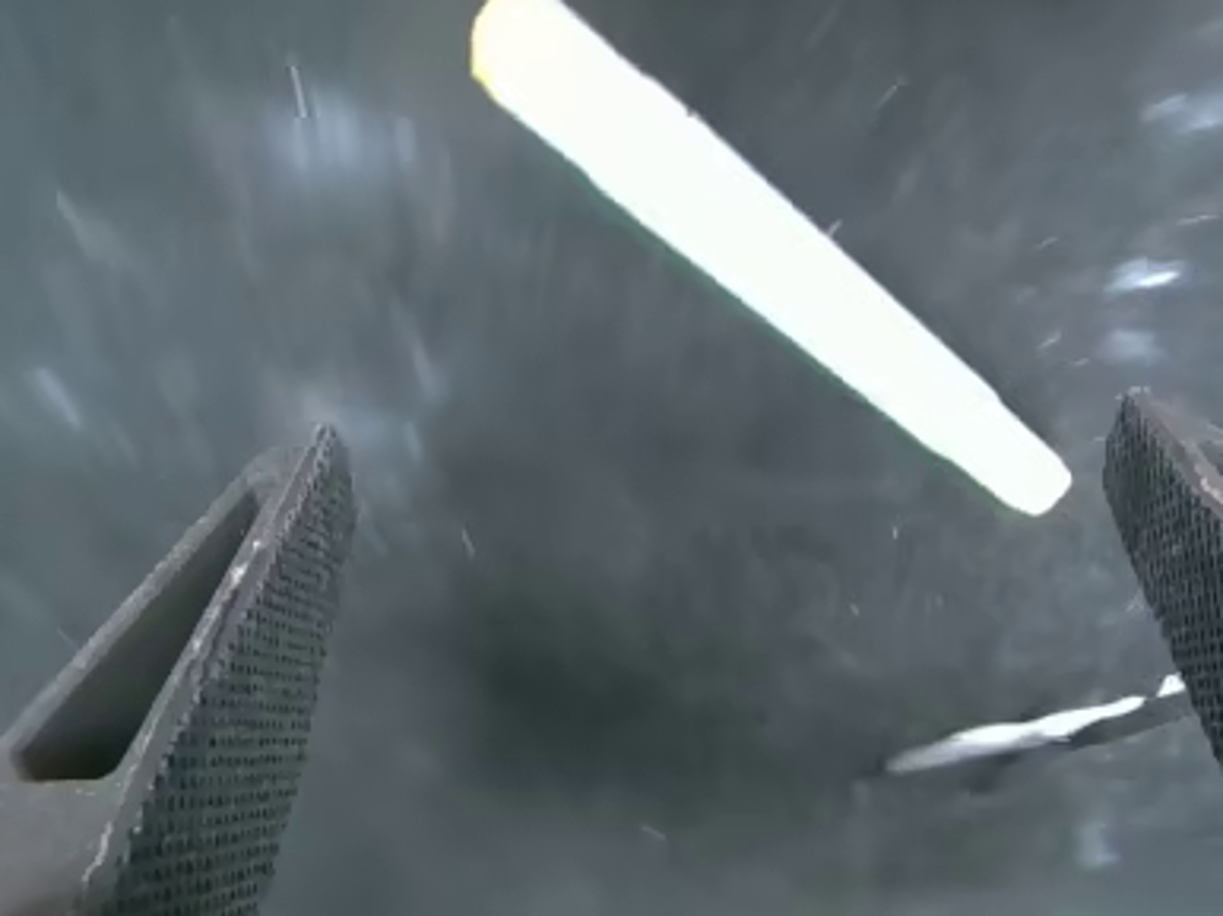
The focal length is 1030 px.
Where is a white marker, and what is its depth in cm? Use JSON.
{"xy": [597, 109], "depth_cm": 17.5}
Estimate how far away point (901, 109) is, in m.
0.198
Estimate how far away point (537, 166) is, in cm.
18.7
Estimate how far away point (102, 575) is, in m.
0.196
